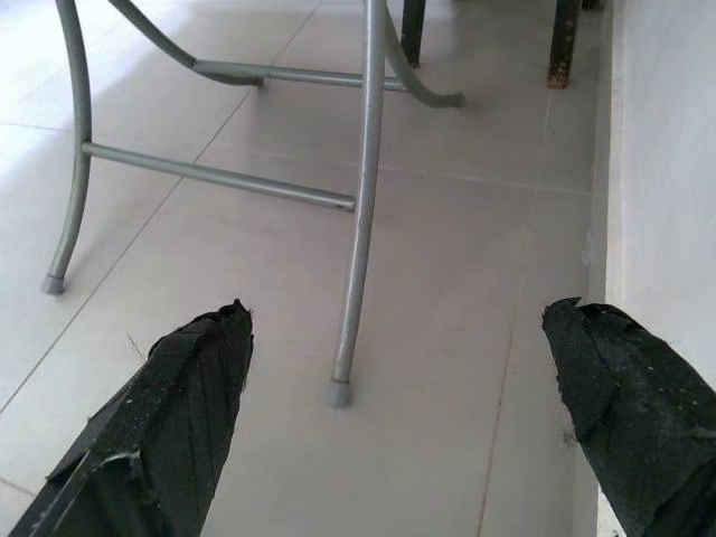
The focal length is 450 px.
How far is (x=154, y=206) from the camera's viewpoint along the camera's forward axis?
775mm

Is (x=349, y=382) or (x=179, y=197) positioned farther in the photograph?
(x=179, y=197)

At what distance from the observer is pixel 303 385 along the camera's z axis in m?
0.531

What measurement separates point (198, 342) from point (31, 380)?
0.670 m

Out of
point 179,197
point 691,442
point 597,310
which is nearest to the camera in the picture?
point 691,442

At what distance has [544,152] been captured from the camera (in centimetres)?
75.3

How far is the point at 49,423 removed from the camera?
0.550 metres

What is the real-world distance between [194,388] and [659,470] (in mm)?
71

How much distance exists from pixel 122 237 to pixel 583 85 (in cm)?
85.9

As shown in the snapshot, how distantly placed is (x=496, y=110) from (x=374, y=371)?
0.547 meters

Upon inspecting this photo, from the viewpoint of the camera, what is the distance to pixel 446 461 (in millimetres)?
472

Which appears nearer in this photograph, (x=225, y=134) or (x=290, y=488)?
(x=290, y=488)

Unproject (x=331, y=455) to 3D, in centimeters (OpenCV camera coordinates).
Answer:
(-2.9, 20.6, 47.9)

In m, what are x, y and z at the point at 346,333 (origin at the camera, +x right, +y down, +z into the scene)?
(-0.014, 0.082, 0.519)

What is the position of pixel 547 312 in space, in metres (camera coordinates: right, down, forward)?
(0.041, 0.011, 0.099)

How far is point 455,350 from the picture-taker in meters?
0.543

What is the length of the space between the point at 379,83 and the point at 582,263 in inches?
14.00

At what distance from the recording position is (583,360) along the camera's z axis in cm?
8.3

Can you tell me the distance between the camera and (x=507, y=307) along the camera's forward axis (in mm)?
572

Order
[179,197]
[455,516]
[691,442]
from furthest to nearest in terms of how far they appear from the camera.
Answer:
[179,197] → [455,516] → [691,442]

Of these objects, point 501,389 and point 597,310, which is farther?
point 501,389

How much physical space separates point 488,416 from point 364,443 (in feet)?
0.455

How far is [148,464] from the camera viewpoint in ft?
0.199
